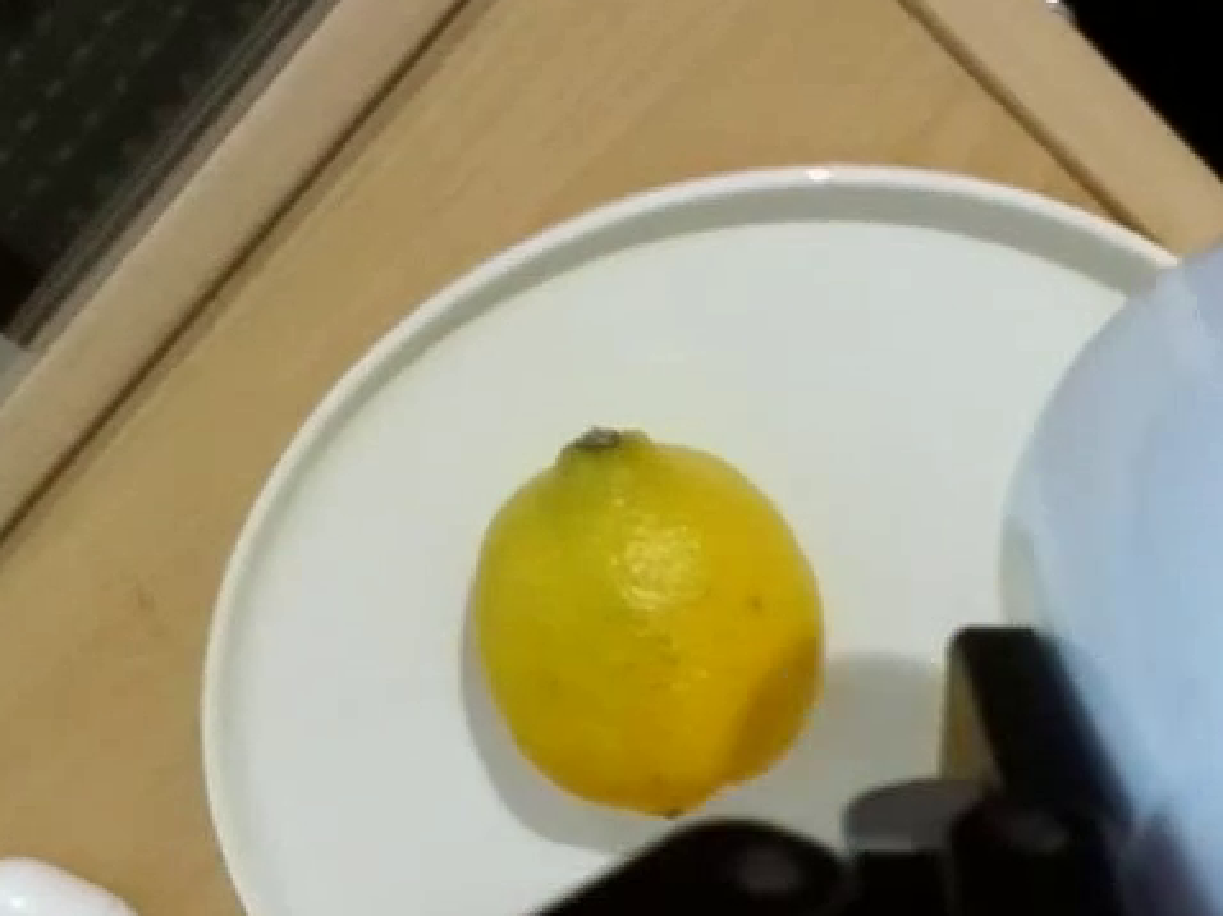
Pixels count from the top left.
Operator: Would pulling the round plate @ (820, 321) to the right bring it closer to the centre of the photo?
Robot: No
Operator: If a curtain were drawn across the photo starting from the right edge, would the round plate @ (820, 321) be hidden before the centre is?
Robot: Yes
